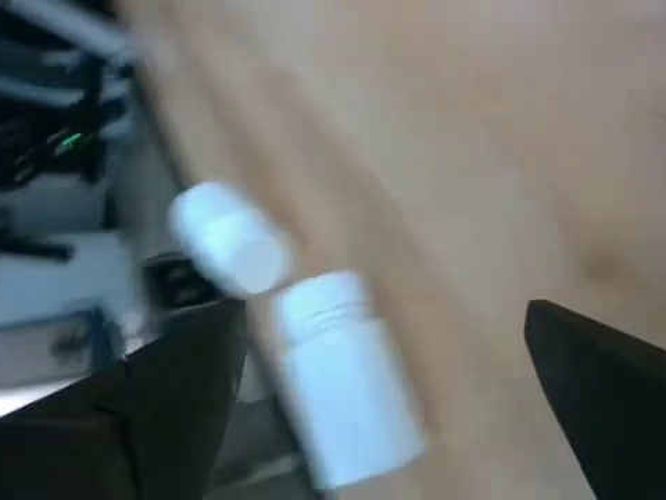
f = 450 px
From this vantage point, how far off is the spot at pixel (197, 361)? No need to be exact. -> 80 mm
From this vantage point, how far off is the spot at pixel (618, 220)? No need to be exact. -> 109 mm
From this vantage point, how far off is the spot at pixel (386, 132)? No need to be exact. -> 176 mm
